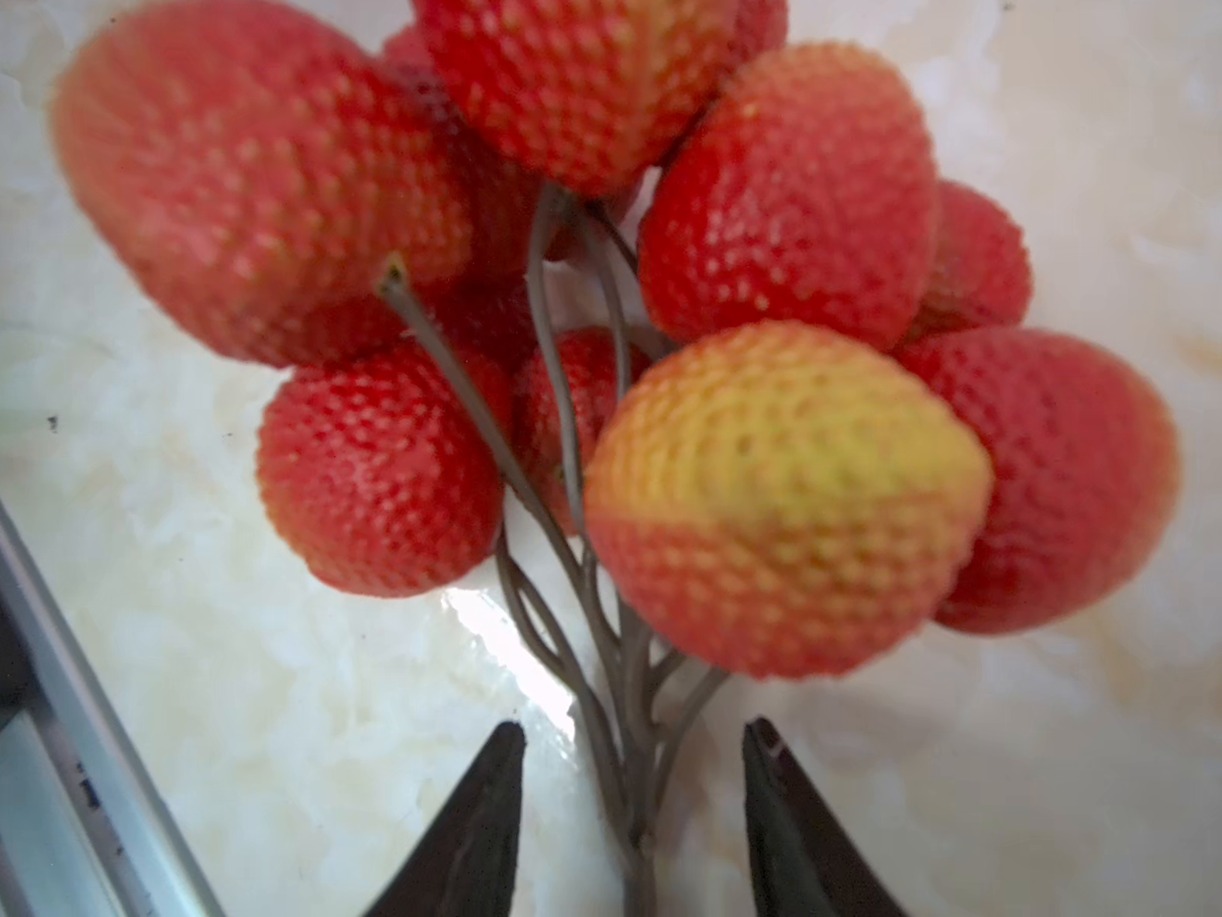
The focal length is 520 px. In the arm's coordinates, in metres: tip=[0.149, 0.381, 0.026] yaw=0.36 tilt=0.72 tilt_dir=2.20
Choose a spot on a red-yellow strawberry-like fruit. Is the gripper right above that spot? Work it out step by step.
Red-yellow strawberry-like fruit: pixel (1069, 418)
Going straight down, the gripper lands at: (622, 749)
Gap right in the picture ≈ 0.058 m
Gap up in the picture ≈ 0.043 m
Picture right, in the arm's axes = (cos(yaw), sin(yaw)) = (cos(0.36), sin(0.36)) = (0.936, 0.352)
Picture up, in the arm's axes = (-sin(yaw), cos(yaw)) = (-0.352, 0.936)
Move = gap right × picture right + gap up × picture up = 0.058 × (0.936, 0.352) + 0.043 × (-0.352, 0.936) = (0.039, 0.061) m
Target = tip + move = (0.149, 0.381) + (0.039, 0.061) = (0.188, 0.442) m
Length of the move = √(0.039² + 0.061²) = 0.072 m
Lined up (within 0.02 m)? 0.072 ≥ 0.02, so no
